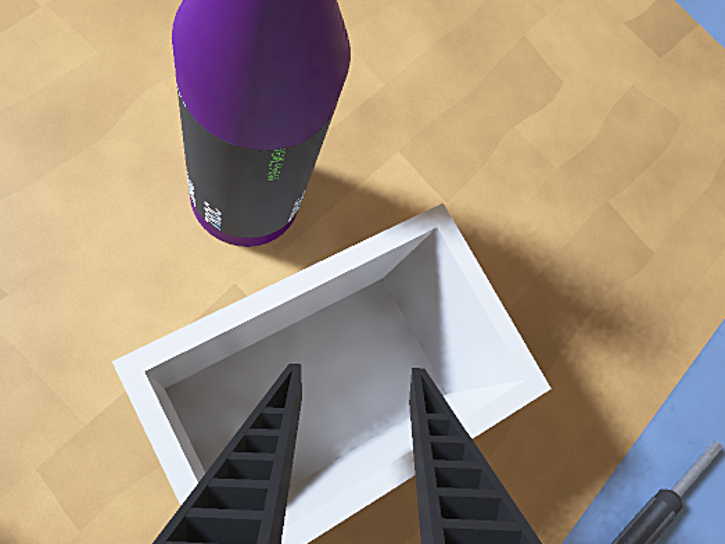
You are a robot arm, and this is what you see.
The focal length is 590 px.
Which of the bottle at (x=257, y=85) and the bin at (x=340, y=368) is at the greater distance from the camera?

bin

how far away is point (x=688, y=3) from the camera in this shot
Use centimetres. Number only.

41.6

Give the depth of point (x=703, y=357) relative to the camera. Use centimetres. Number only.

34.4

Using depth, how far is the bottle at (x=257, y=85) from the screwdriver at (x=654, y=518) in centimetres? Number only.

28.0

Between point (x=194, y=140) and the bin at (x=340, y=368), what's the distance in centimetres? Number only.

13.3

